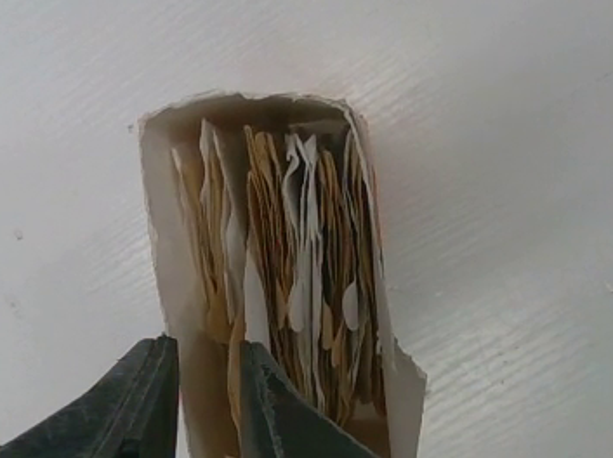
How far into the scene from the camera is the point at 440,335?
0.305 m

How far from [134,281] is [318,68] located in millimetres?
127

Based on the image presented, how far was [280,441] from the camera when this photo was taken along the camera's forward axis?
3.37 inches

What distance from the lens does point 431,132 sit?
11.68 inches

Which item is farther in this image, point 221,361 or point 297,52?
point 297,52

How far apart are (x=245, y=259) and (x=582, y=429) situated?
197mm

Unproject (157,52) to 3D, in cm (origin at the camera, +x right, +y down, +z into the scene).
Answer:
(-6.7, -7.8, 30.1)

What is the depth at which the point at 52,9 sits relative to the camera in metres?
0.302

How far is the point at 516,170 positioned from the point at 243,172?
0.496ft

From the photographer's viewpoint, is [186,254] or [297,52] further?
[297,52]

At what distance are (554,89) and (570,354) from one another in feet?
0.366

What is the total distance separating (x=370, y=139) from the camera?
0.298m

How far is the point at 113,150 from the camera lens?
0.307 m

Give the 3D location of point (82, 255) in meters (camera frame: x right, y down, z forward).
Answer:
(-0.106, 0.013, 0.313)

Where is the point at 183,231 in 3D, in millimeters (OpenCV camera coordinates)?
(-34, 1, 186)

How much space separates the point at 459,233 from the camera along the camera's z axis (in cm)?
30.0

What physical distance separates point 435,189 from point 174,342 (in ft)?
0.599

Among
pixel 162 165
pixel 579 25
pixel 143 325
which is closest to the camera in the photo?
pixel 162 165

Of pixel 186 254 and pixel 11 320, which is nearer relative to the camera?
pixel 186 254

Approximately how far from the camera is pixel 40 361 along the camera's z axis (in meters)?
0.320

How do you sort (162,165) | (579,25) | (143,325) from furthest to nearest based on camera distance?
(143,325) → (579,25) → (162,165)

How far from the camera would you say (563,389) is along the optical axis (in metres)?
0.303

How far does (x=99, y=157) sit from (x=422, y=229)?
14.9 cm
